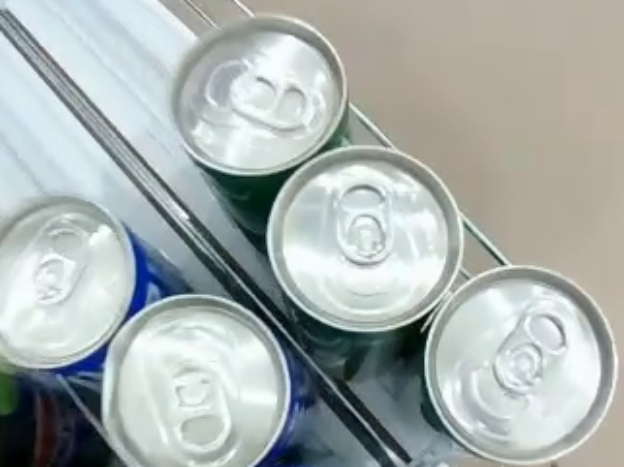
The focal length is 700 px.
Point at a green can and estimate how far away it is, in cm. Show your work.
Pixel: (365, 227)
Opposite edges: (286, 291), (459, 217)
Size in pixels = √((459 - 286)² + (291 - 217)²) = 188 px
Actual size ≈ 5.1 cm
Depth = focal length · actual size / size in pixels = 700 · 5.1 / 188 = 19.0 cm
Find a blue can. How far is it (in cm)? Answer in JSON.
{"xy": [64, 276], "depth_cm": 19.4}
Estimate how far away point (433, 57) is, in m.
0.334
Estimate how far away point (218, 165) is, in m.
0.192
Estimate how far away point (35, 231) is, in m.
0.198
